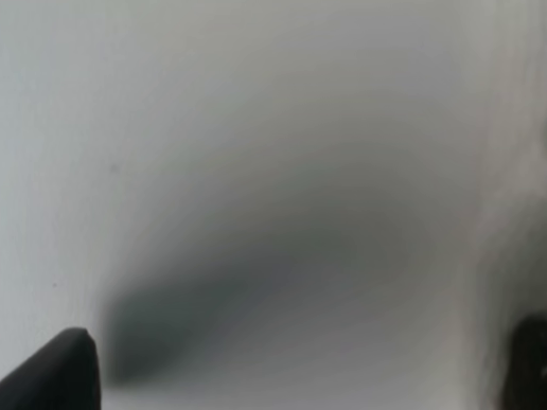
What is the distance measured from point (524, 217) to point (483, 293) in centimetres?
1.6

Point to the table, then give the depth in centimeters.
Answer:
[198, 93], 11.5 centimeters

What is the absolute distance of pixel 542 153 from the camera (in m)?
0.11

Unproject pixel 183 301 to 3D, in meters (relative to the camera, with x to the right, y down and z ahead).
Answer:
(-0.017, 0.019, 0.125)

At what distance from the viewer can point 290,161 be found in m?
0.12

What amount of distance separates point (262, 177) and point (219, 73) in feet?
0.07

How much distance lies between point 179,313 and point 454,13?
0.07 meters

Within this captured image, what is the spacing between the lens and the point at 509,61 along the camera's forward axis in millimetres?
112

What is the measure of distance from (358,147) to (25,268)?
0.221 ft

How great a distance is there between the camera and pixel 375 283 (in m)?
0.12

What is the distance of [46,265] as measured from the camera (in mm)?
124

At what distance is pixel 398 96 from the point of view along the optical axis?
115mm

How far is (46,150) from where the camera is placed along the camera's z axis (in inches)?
4.67

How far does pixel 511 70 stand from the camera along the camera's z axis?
112mm

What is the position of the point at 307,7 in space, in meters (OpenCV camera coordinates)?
(0.006, -0.034, 0.111)
